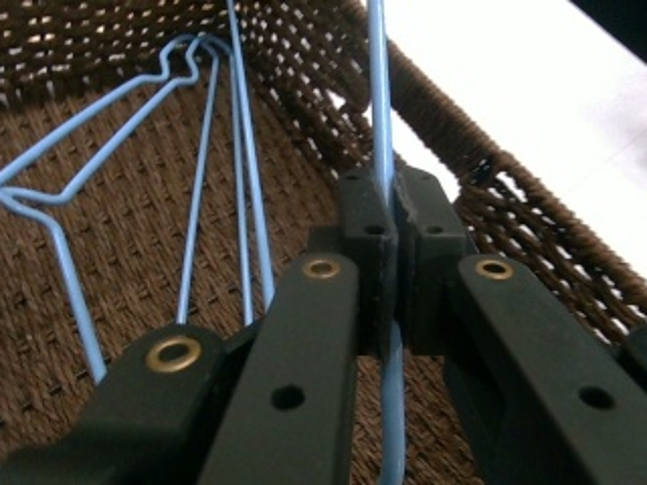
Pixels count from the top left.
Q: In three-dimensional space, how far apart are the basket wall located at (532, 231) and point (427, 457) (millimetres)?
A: 129 millimetres.
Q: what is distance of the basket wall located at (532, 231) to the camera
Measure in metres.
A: 0.203 metres.
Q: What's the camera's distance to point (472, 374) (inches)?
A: 3.0 inches.
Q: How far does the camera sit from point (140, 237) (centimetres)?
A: 25.3 centimetres.
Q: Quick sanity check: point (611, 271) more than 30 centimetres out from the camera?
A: No.
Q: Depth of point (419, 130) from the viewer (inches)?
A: 9.1 inches.
